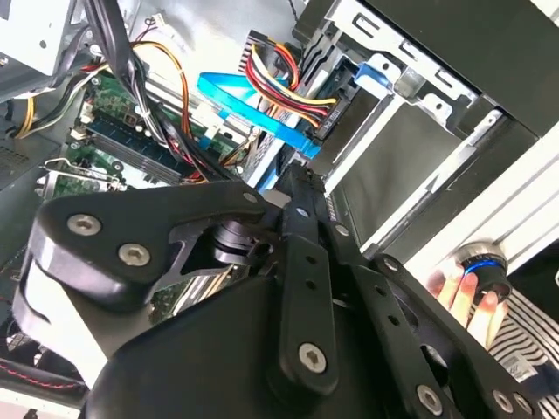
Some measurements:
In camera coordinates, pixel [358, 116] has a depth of 7.3 in.
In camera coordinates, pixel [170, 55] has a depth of 11.5 in.
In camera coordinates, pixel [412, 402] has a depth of 2.5 in.
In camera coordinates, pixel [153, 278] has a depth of 2.7 in.
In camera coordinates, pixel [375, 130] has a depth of 7.4 in.
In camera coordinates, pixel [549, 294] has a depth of 26.1 in.
